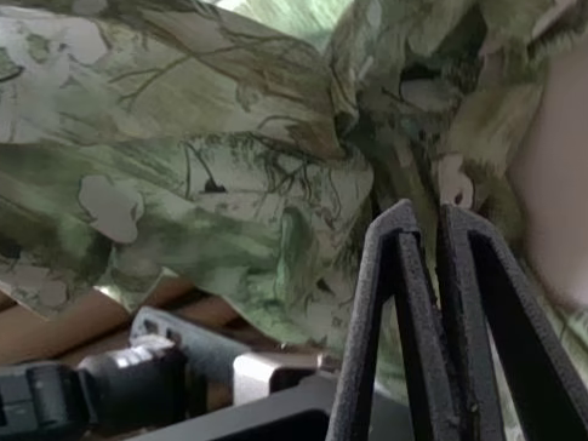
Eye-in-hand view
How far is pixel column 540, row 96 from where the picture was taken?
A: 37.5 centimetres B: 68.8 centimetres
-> A
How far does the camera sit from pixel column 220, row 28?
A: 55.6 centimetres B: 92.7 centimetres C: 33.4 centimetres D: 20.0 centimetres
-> C
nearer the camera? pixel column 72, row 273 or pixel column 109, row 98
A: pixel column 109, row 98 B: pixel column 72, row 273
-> A
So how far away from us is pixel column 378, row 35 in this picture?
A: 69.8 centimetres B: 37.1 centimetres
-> B
